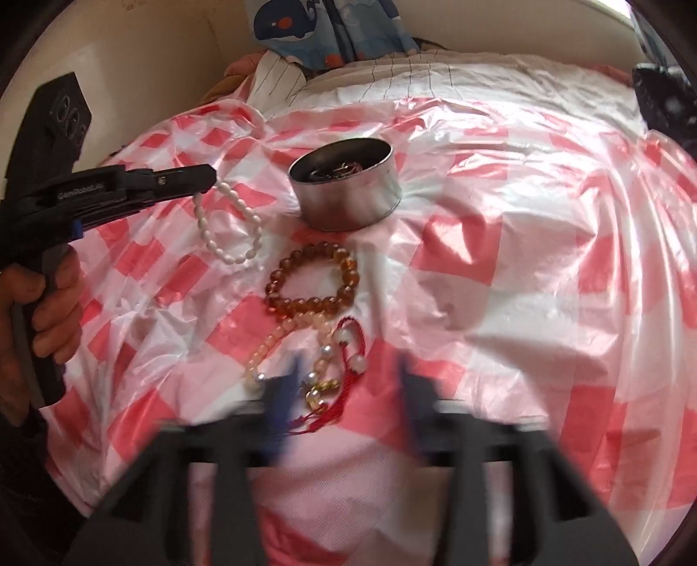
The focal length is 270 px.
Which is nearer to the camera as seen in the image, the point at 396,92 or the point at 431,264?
the point at 431,264

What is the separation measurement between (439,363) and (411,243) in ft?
0.29

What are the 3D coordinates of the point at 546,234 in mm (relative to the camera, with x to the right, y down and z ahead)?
(133, -39, 143)

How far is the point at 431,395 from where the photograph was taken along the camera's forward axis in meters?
0.09

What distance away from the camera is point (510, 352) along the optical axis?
0.378 ft

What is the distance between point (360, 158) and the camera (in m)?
0.25

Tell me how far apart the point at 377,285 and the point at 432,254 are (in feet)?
0.14

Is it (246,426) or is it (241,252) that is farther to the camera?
(241,252)

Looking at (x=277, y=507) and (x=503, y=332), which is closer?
(x=277, y=507)

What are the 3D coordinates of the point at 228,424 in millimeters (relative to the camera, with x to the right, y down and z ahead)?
(-38, 41, 70)

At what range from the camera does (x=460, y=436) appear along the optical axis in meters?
0.07

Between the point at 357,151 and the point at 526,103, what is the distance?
0.44 meters

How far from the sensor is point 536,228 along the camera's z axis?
0.487 feet

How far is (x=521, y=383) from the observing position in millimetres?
103

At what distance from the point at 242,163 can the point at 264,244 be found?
0.16 m

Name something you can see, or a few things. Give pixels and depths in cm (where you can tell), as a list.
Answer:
- white bead bracelet (229, 235)
- red-cord bracelet (348, 343)
- amber bead bracelet (312, 278)
- pale bead bracelet (279, 343)
- round metal tin (346, 191): 19.7 cm
- red-and-white checked plastic sheet (500, 261): 14.8 cm

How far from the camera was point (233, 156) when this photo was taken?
1.092ft

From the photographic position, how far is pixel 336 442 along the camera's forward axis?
0.11m
